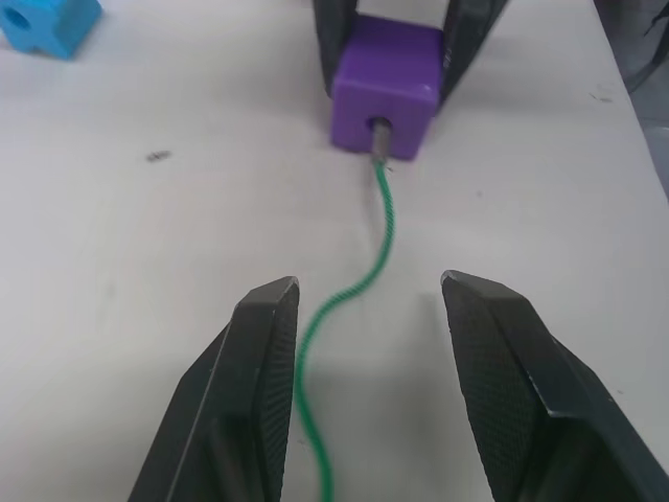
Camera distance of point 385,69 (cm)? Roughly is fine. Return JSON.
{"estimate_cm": 12}
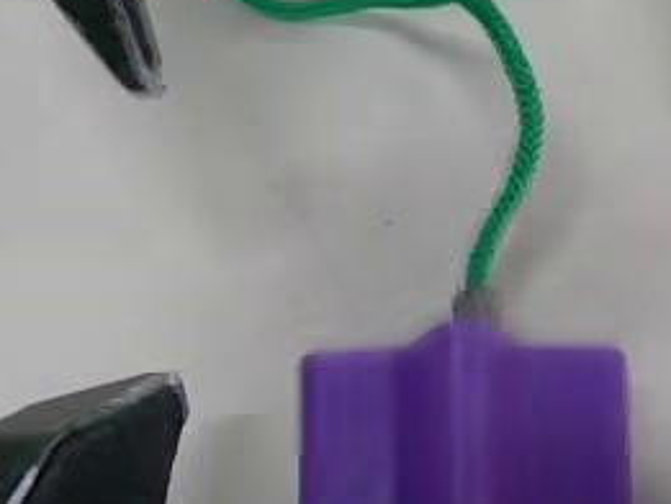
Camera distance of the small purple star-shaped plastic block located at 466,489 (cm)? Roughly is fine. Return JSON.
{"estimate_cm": 8}
